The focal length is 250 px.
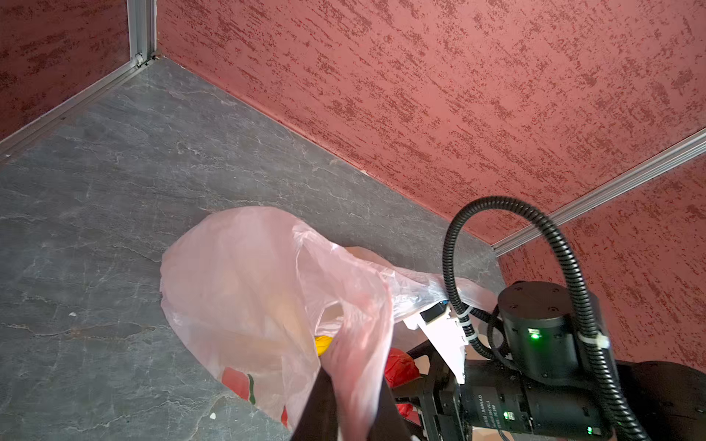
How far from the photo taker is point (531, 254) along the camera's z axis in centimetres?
86.7

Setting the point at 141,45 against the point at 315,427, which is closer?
the point at 315,427

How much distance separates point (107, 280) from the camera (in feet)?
1.003

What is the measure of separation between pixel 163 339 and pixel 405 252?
0.505 metres

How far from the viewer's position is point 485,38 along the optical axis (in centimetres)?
48.7

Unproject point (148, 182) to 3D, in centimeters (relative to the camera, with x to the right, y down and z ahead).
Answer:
(-31.7, -5.4, 39.0)

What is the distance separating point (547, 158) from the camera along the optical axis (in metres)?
0.675

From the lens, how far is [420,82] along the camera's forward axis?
558mm

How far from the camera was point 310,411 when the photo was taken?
0.213ft

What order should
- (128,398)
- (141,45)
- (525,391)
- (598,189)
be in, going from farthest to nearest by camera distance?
(598,189)
(141,45)
(128,398)
(525,391)

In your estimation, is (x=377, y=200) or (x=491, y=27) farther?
(x=377, y=200)

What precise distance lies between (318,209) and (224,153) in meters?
0.215

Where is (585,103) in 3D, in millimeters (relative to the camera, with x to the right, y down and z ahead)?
(534, -246, 563)

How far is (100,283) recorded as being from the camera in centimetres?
30.1

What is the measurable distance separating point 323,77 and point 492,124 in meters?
0.425

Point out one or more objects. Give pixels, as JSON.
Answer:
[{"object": "black ribbed cable", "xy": [451, 247]}]

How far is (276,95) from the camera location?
60.8 centimetres

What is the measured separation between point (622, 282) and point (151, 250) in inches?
40.92
